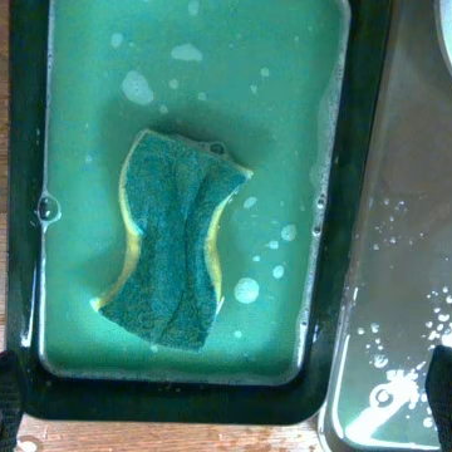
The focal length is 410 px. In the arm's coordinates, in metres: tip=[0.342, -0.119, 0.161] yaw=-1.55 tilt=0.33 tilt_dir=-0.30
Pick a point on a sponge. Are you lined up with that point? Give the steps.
Sponge: pixel (172, 245)
Going straight down, the gripper lands at: (202, 248)
Error right in the picture ~ -0.017 m
Error up in the picture ~ 0.001 m
Picture right, in the arm's axes = (cos(yaw), sin(yaw)) = (cos(-1.55), sin(-1.55)) = (0.021, -1.000)
Picture up, in the arm's axes = (-sin(yaw), cos(yaw)) = (1.000, 0.021)
Move = error right * picture right + error up * picture up = -0.017 * (0.021, -1.000) + 0.001 * (1.000, 0.021) = (0.001, 0.017) m
New position = tip + move = (0.342, -0.119) + (0.001, 0.017) = (0.343, -0.102) m
Distance to move = sqrt(0.001**2 + 0.017**2) = 0.017 m
Lined up (within 0.02 m)? 0.017 < 0.02, so yes
